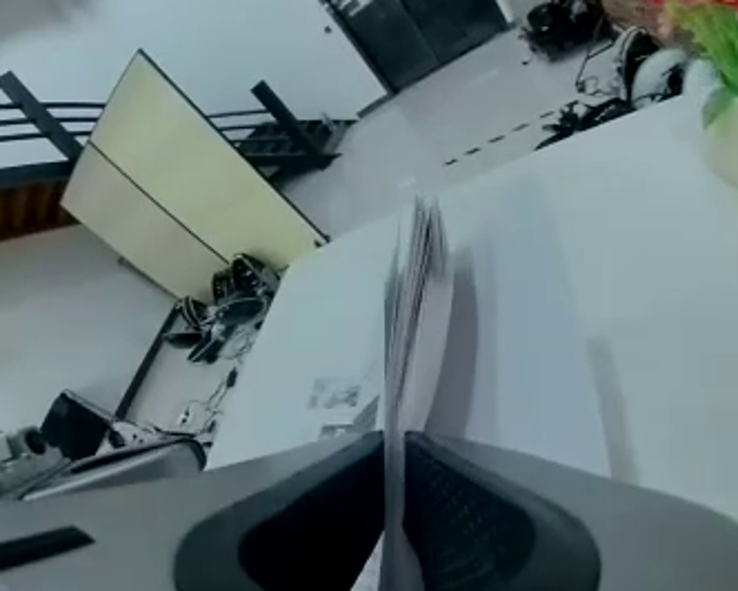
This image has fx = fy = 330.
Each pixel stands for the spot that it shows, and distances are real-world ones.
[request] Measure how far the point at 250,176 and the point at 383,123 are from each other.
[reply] About 7.8 ft apart.
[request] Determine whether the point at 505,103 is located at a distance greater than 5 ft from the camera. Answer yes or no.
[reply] yes
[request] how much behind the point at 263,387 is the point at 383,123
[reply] Approximately 11.2 ft.
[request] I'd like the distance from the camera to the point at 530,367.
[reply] Approximately 0.7 ft.
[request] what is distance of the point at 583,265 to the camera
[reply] Roughly 0.8 ft from the viewpoint.
